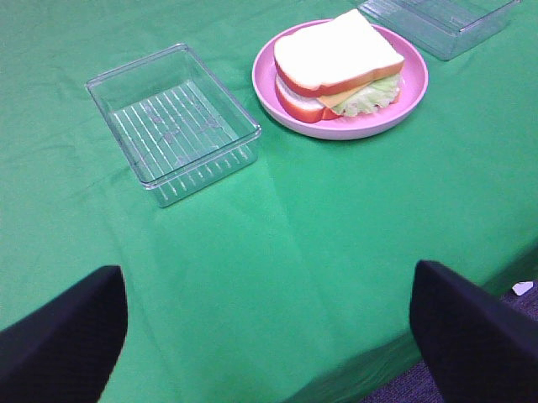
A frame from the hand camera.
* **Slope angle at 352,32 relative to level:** 2 degrees
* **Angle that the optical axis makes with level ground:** 55 degrees
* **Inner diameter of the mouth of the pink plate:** 20.0 centimeters
